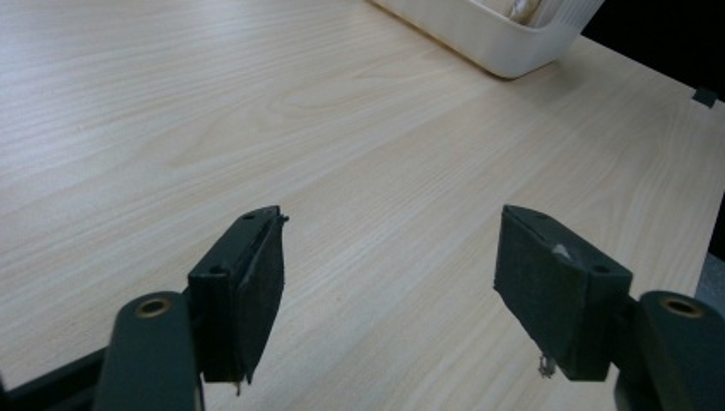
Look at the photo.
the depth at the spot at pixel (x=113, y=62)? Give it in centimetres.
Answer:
24.7 cm.
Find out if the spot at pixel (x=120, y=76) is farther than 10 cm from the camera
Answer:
Yes.
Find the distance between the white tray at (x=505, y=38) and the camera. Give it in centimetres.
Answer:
31.0 cm.
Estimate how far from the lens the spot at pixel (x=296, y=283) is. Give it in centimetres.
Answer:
16.7 cm.
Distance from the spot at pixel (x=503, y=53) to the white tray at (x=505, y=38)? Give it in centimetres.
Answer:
1.3 cm.
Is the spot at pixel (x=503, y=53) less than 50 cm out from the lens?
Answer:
Yes.
